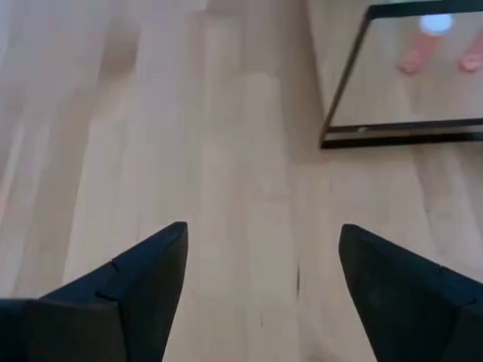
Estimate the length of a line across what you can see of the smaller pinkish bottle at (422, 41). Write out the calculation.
True size ≈ 2.5 cm
Opposite edges: (414, 36), (435, 50)
Apparent size = sqrt((435 - 414)^2 + (50 - 36)^2) = 25 px
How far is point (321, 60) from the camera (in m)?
0.360
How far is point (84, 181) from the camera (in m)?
0.370
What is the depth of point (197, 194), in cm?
35.7
